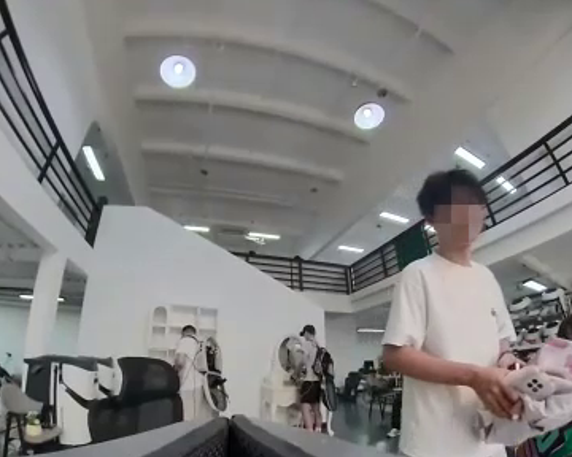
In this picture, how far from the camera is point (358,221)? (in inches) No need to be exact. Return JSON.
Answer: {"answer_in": 294}
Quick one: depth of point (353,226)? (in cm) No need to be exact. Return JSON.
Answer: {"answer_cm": 780}
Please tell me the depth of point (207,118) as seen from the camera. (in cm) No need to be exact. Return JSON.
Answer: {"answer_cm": 544}
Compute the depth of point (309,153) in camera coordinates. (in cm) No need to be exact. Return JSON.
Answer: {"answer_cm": 650}
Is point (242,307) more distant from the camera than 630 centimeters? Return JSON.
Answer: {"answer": false}
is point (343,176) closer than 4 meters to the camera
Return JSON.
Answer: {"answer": false}
